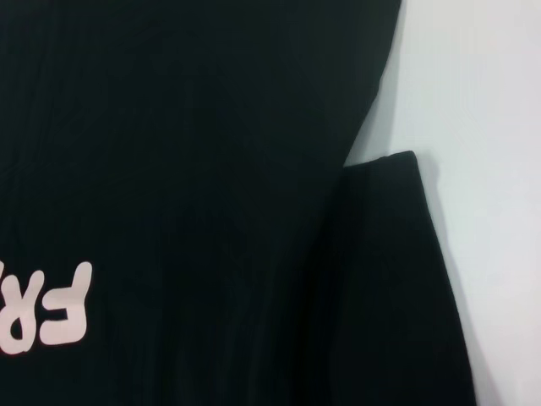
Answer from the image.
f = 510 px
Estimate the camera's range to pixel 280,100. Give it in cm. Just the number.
29.3
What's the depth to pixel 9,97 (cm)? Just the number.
40.0
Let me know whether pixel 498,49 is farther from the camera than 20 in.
no
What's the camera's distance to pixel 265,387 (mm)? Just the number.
236
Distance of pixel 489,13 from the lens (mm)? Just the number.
259
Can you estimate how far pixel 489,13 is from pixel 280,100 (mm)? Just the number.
116
